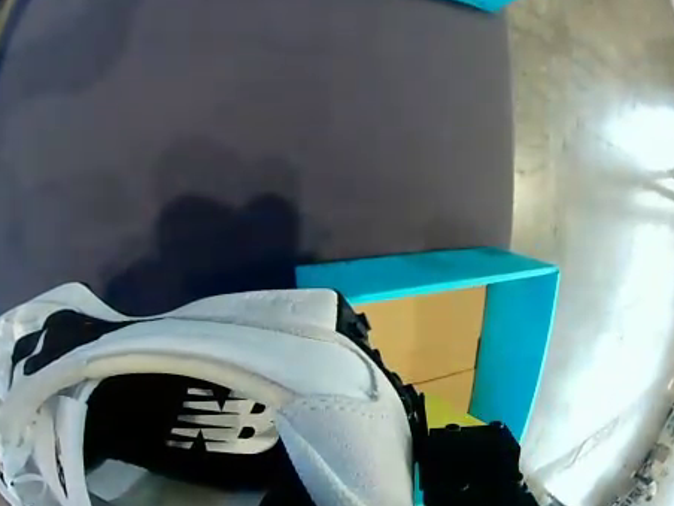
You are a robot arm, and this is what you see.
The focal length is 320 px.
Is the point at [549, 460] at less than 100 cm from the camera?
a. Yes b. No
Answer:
b. No
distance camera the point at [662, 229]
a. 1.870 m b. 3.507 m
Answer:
a. 1.870 m
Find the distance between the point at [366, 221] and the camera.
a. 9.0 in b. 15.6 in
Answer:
b. 15.6 in
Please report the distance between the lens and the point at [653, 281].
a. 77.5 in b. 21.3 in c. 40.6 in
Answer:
a. 77.5 in
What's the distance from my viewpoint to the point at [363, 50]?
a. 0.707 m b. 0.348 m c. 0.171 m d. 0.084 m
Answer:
b. 0.348 m
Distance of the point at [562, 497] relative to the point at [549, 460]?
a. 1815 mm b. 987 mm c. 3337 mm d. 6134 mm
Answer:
a. 1815 mm
